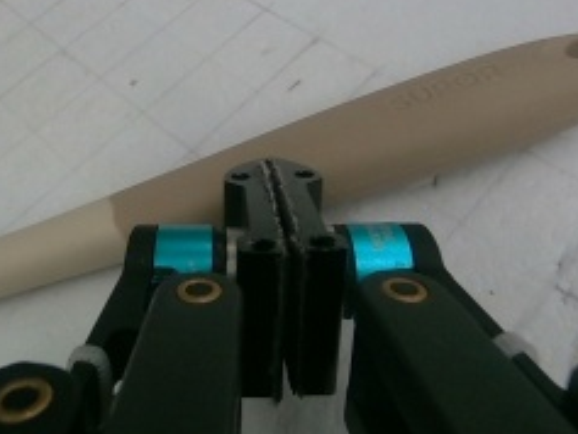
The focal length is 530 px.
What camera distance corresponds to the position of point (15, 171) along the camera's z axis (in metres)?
0.13

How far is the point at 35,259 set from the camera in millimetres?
103

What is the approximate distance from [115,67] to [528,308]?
11.7 centimetres

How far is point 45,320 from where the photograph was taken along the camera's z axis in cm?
11.1

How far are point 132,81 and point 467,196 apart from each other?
9.0cm

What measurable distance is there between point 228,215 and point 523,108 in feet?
0.19

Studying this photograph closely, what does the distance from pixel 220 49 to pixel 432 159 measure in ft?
0.23

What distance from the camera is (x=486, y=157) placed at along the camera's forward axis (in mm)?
124

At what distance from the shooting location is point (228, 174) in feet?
0.29

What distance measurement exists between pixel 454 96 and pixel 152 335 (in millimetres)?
72

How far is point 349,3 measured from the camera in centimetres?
15.0

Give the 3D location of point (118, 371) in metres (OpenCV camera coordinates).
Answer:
(-0.023, 0.020, 0.069)

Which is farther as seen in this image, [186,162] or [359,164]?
[186,162]

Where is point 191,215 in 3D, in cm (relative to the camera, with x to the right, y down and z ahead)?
(-1.9, 0.0, 9.9)

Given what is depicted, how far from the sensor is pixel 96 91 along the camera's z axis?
0.463 ft

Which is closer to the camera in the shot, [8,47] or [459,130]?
[459,130]

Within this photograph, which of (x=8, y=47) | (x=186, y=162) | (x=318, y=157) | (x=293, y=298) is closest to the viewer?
(x=293, y=298)

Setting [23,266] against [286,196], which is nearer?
[286,196]

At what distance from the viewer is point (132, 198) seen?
10.0 centimetres

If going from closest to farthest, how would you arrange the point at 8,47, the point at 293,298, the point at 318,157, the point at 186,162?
the point at 293,298 < the point at 318,157 < the point at 186,162 < the point at 8,47

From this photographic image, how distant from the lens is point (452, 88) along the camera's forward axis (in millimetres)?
102

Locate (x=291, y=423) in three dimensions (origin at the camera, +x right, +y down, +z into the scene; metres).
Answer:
(0.000, 0.037, 0.099)
